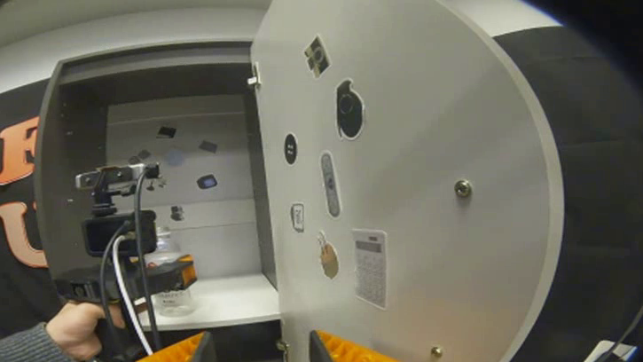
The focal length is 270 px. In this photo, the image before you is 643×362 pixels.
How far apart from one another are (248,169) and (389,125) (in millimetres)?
685

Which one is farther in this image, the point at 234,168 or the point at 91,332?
the point at 234,168

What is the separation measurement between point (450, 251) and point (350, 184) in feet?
0.332

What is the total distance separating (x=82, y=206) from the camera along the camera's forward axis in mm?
416

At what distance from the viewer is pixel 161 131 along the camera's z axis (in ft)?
2.224

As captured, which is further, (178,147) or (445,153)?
(178,147)

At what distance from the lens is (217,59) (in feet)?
1.484

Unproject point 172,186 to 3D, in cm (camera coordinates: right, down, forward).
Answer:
(-42.0, 0.3, 68.8)

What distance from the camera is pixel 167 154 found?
68.5cm

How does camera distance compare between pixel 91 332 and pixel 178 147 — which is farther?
pixel 178 147

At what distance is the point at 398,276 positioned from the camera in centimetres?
15.3

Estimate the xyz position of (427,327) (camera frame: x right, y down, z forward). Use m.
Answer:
(0.068, 0.087, 0.123)

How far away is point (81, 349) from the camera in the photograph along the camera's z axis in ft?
0.396

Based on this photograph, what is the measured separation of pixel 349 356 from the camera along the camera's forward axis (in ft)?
0.336

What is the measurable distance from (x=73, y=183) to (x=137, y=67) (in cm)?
30.9

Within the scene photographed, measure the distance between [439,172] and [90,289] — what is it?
289mm

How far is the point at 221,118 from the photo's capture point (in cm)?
76.1

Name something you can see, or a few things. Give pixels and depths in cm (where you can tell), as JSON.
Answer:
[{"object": "cable", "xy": [641, 309]}, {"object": "white cabinet door", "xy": [415, 167], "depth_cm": 14.1}, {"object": "bottle", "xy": [173, 300], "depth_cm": 43.5}]
